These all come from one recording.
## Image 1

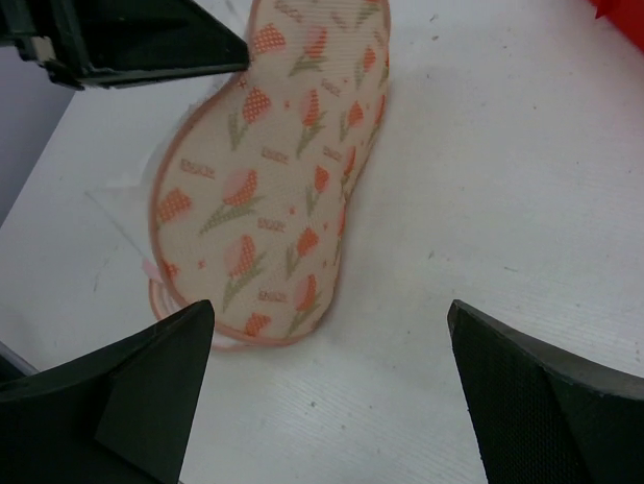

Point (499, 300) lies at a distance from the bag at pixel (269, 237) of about 18.2 centimeters.
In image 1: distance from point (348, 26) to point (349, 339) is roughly 24.6 centimeters
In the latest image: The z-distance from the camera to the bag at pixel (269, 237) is 28.6 centimeters.
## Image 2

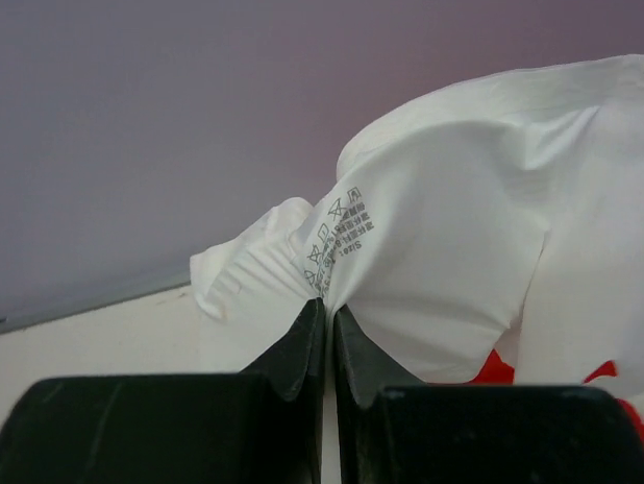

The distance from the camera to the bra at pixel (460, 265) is 16.8 centimeters.
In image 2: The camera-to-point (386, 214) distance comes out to 14.7 centimeters.
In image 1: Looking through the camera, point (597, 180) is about 31.2 centimeters away.
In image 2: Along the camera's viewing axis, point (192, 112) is 45.0 centimeters out.
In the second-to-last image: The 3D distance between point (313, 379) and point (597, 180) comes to 27.9 centimeters.
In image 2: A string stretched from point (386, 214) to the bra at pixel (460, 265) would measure 4.4 centimeters.
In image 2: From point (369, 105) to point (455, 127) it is 32.3 centimeters.
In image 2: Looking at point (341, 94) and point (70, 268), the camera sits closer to point (341, 94).
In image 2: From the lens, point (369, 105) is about 46.5 centimeters away.
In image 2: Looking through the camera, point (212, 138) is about 47.9 centimeters away.
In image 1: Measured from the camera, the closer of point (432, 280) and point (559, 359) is point (559, 359).
